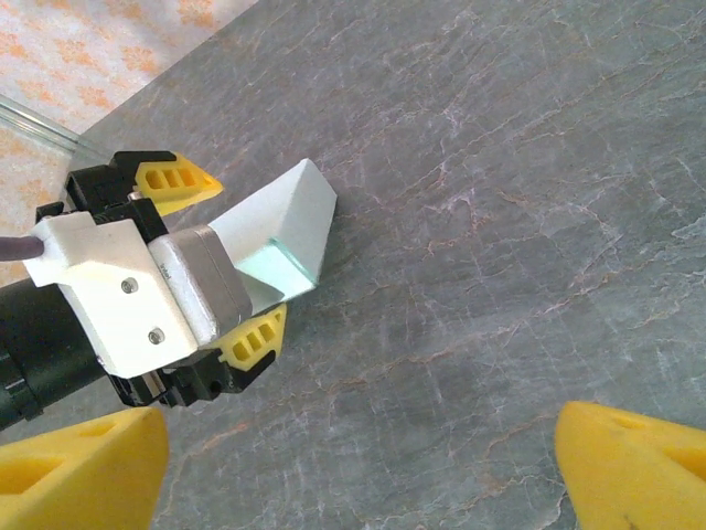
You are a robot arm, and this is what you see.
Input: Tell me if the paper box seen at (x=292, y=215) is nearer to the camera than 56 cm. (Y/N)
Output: Y
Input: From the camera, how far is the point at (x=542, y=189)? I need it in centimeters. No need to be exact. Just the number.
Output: 25
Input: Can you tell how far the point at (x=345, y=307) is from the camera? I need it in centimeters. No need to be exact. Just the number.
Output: 31
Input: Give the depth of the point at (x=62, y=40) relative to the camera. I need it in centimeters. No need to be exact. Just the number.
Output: 62
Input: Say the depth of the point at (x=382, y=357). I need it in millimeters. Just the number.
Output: 274
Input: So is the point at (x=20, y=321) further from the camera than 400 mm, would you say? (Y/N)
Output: N
